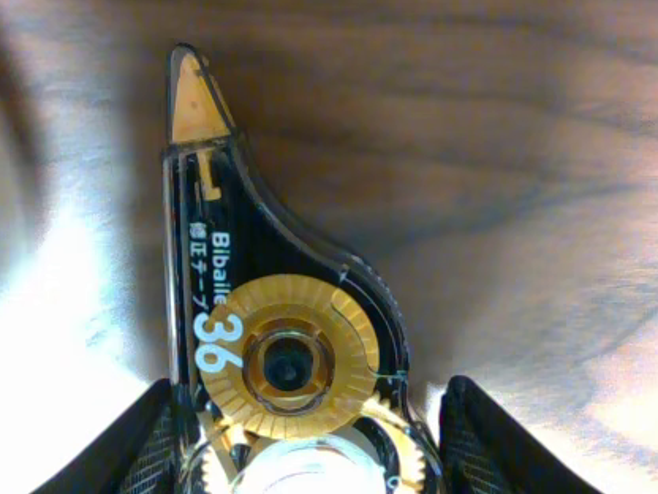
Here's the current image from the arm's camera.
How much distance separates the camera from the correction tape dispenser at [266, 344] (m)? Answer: approx. 0.077 m
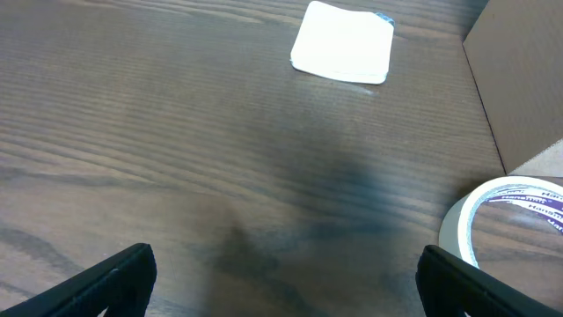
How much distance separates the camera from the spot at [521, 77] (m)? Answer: approx. 0.185 m
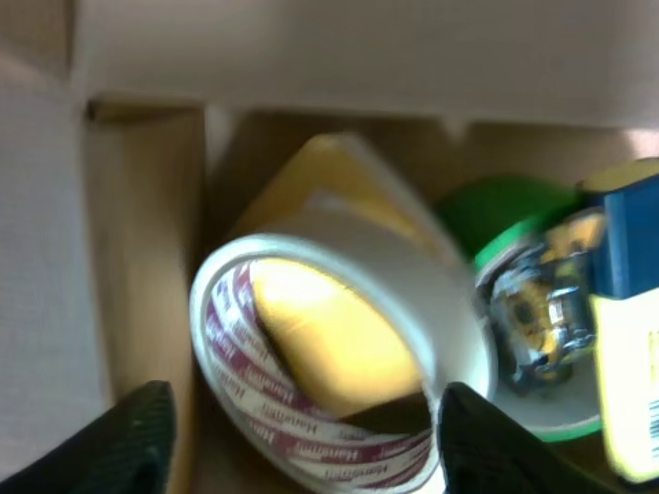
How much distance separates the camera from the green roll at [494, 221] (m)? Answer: approx. 0.145 m
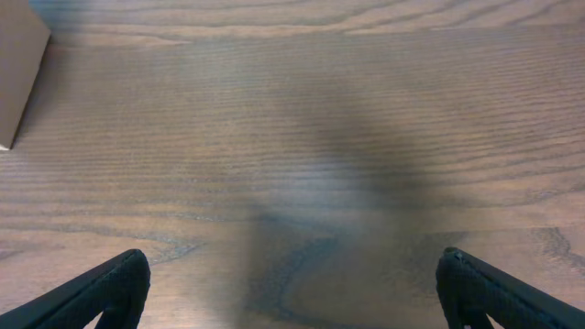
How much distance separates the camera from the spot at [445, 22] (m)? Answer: approx. 0.268 m
